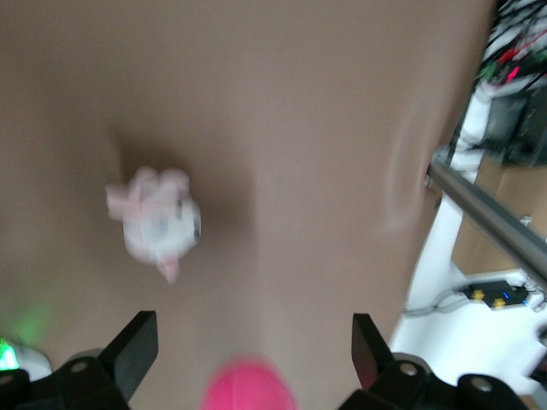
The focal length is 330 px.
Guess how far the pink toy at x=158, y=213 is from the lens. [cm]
That's 46.0 cm.

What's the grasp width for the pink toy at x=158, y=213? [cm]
Something like 11.3 cm.

